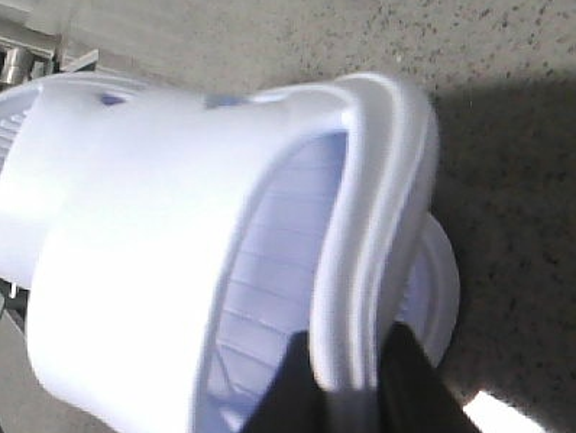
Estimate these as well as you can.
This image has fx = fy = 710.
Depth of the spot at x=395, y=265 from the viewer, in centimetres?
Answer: 10.4 centimetres.
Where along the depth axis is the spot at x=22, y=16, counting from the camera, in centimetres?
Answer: 150.9 centimetres.
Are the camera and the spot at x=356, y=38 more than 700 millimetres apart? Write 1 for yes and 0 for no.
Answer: 0
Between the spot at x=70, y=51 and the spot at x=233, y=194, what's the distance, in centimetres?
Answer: 95.2 centimetres.
